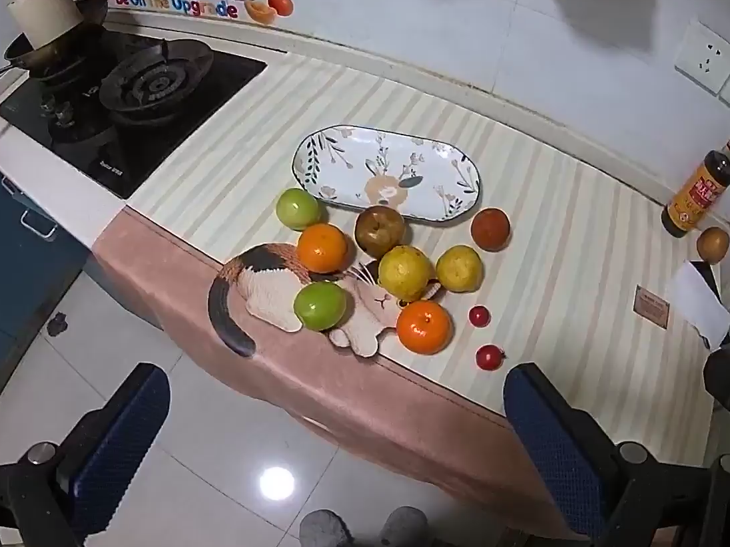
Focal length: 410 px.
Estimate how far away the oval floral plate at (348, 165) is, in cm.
61.0
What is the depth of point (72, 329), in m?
1.300
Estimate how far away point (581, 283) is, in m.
0.513
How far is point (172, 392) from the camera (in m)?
1.194
